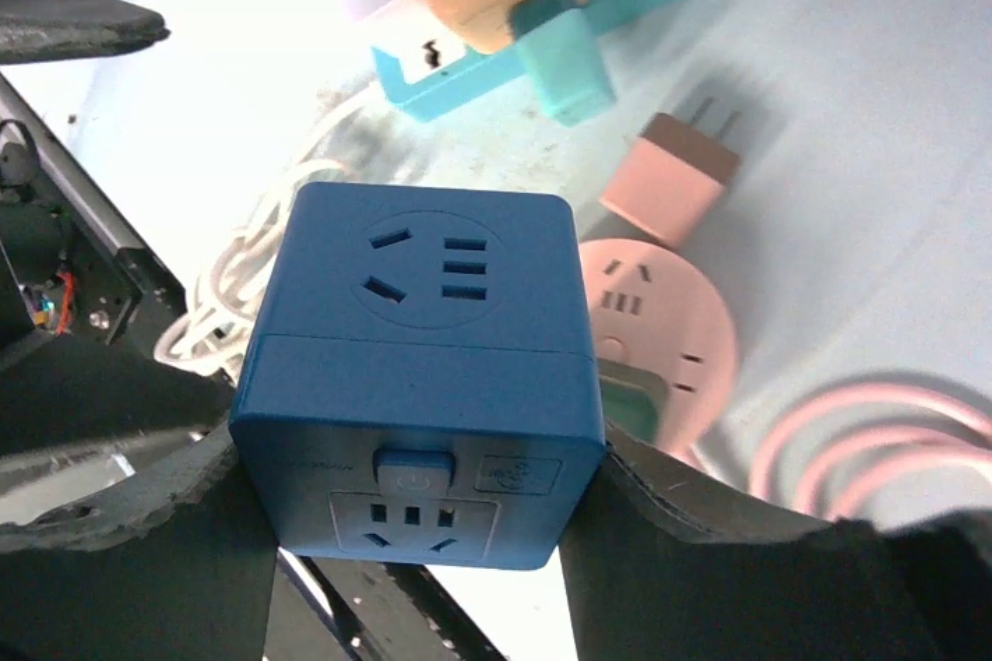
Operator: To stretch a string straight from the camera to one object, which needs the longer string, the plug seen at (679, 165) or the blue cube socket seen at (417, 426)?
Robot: the plug
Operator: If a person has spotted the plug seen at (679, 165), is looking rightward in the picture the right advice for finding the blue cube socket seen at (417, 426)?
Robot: no
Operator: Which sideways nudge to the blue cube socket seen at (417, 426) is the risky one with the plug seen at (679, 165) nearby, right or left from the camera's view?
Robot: right
